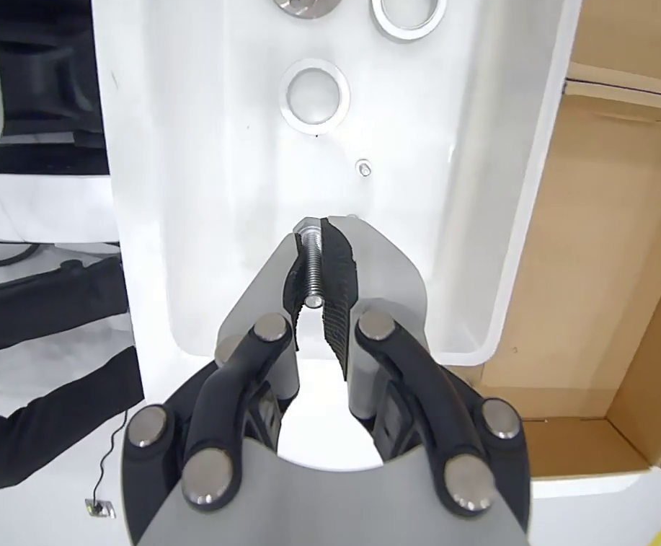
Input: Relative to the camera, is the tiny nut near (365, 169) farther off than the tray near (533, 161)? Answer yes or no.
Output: Yes
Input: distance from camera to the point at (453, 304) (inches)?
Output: Approximately 10.8 inches
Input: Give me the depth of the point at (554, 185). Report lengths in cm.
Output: Approximately 26.0 centimeters
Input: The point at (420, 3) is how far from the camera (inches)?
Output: Approximately 8.1 inches
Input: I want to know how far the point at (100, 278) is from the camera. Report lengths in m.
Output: Approximately 0.885 meters
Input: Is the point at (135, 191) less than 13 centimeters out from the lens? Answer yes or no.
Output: No
